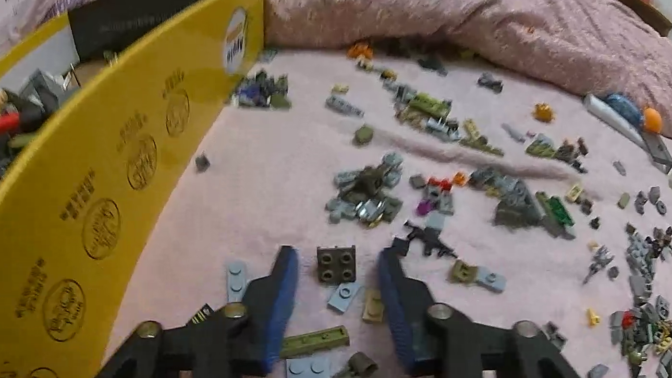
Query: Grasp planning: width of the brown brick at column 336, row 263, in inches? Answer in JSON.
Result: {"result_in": 0.7}
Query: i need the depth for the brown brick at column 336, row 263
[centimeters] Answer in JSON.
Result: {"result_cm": 12.0}
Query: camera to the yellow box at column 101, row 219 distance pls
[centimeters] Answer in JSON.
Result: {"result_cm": 9.2}
